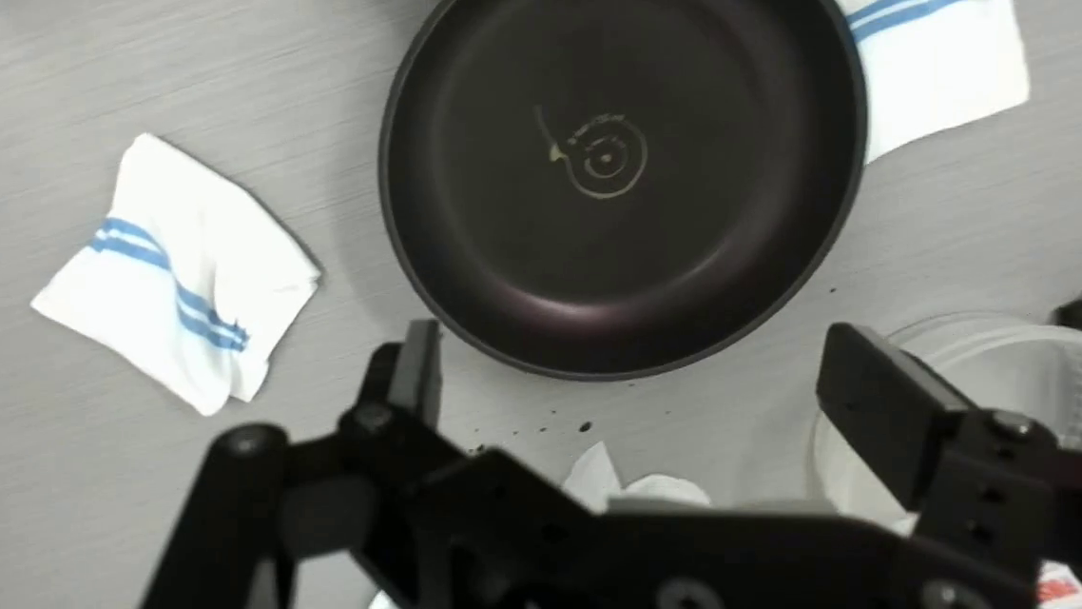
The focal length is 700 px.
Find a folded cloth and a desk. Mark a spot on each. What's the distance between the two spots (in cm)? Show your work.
Folded cloth: pixel (192, 276), depth ≈ 46.3 cm
Desk: pixel (29, 457), depth ≈ 56.3 cm
Offset in the image plane ≈ 22.9 cm
Depth offset = 56.3 − 46.3 = 10.0 cm
Distance = √(offset in the image plane² + depth offset²) = √(22.9² + 10.0²) = 25.0 cm
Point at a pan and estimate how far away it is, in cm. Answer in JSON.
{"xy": [628, 237], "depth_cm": 49.9}
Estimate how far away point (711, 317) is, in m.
0.491
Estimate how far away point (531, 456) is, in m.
0.599
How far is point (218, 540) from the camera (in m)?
0.086
